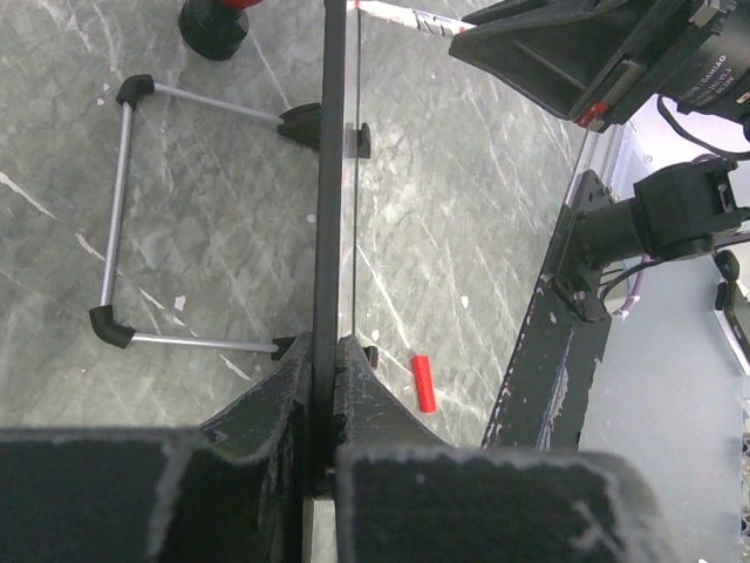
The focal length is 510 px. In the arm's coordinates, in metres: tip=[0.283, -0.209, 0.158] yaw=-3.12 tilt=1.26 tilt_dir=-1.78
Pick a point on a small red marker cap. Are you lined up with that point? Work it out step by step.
Small red marker cap: at (420, 363)
Where the gripper would land if it went straight down: (168, 384)
Offset right in the picture: about 0.181 m
Offset up in the picture: about 0.028 m
Picture right, in the arm's axes = (cos(yaw), sin(yaw)) = (cos(-3.12), sin(-3.12)) = (-1.000, -0.022)
Picture up, in the arm's axes = (-sin(yaw), cos(yaw)) = (0.022, -1.000)
Move = offset right * picture right + offset up * picture up = 0.181 * (-1.000, -0.022) + 0.028 * (0.022, -1.000) = (-0.180, -0.032) m
New position = tip + move = (0.283, -0.209) + (-0.180, -0.032) = (0.103, -0.241) m
Length of the move = sqrt((-0.180)^2 + (-0.032)^2) = 0.183 m
Lined up (within 0.02 m)? 0.183 >= 0.02, so no
